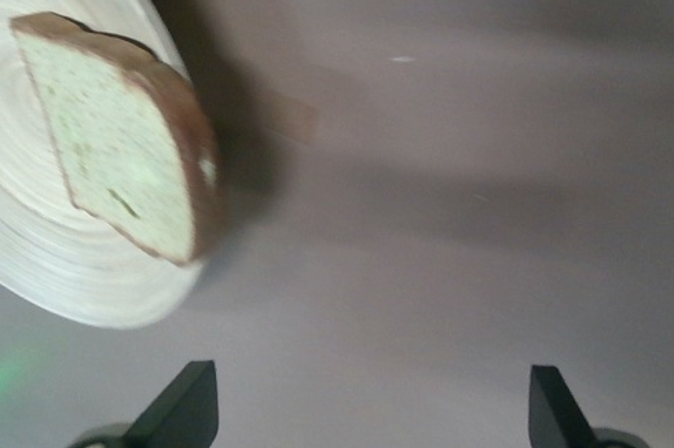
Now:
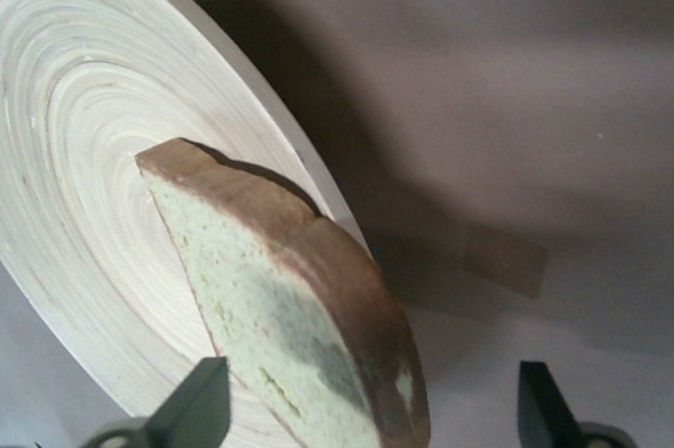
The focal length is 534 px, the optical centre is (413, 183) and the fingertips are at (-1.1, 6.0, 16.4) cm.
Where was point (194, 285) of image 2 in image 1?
[55, 132]
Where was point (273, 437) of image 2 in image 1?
[115, 271]
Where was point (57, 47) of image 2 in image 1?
out of view
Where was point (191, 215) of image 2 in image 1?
[60, 64]
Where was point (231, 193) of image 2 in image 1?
[95, 43]
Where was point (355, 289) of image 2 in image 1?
[179, 102]
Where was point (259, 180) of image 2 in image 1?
[116, 40]
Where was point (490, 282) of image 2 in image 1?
[281, 135]
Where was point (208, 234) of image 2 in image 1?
[74, 77]
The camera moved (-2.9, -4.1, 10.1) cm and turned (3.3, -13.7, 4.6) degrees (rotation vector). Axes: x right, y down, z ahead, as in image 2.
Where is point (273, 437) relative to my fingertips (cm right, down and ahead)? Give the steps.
Same point in image 1: (115, 271)
Lens distortion: small
With the camera's turn undone = (115, 271) rotated by (-3.3, 13.7, -4.6) degrees = (271, 310)
Parallax in y = 310 - 437 = -127 px
Pixels from centre = 310 - 183 = 127 px
Depth = (focal length * move down - pixels from centre * move ahead) / parallax = (534 * (-4.1) - 127 * 10.1) / (-127) = (-2189.4 - 1282.7) / (-127) = -3472.1 / (-127) = 27.3 cm
Right of the camera ≈ -7.3 cm
Down from the camera ≈ 13.1 cm
From the fingertips = (right, down, depth) - fingertips = (-7.3, 13.1, 27.3) - (-1.1, 6.0, 16.4) = (-6.2, 7.1, 10.9) cm
Would closing now pinch that exact spot? no
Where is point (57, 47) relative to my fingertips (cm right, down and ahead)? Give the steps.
Same point in image 1: out of view, so can't triangulate
Depth by eye ≈ 22.2 cm
Right of the camera ≈ -15.0 cm
Down from the camera ≈ -5.7 cm
From the fingertips = (right, down, depth) - fingertips = (-15.0, -5.7, 22.2) - (-1.1, 6.0, 16.4) = (-13.9, -11.7, 5.8) cm
Would closing now pinch that exact spot? no
